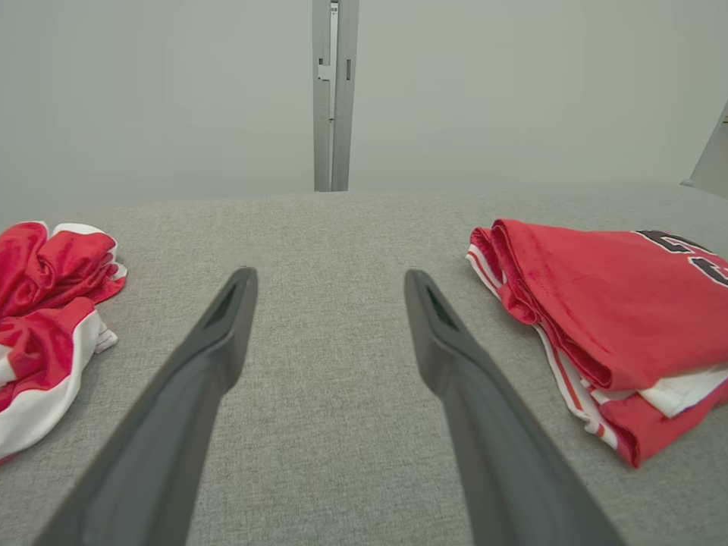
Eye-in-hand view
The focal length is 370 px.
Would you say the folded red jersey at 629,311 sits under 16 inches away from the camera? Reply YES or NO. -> YES.
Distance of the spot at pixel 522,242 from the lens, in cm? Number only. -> 28.9
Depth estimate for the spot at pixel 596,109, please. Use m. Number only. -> 0.858
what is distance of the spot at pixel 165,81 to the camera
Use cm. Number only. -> 60.8
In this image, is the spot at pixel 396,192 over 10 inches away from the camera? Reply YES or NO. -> YES.
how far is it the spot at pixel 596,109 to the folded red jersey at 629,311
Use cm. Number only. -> 78.6
